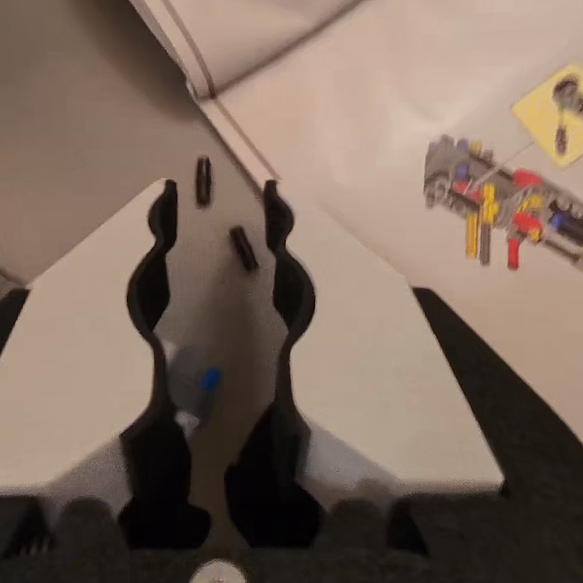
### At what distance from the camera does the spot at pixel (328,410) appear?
About 3 inches.

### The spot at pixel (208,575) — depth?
2 inches, roughly.

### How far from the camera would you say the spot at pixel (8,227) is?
7 inches or so.

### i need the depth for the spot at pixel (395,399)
I'd say 3 inches.

